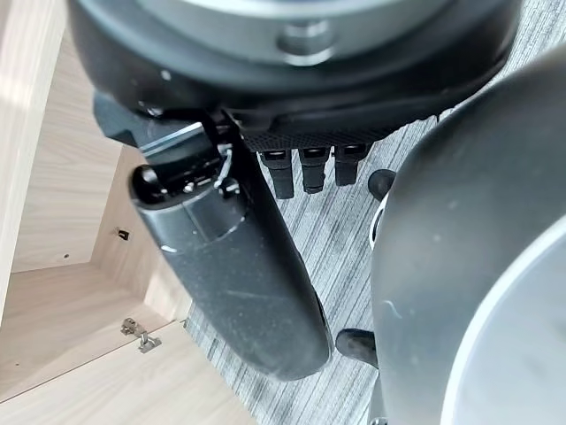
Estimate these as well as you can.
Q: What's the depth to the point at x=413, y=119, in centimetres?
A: It's about 6.7 cm away.
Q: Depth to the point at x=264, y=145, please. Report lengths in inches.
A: Close to 3.1 in.
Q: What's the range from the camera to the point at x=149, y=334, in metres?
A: Around 0.577 m.
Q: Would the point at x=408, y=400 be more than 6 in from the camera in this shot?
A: no
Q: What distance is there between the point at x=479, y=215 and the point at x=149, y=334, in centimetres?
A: roughly 66.0 cm
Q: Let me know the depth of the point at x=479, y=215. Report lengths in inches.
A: That's 2.4 in.
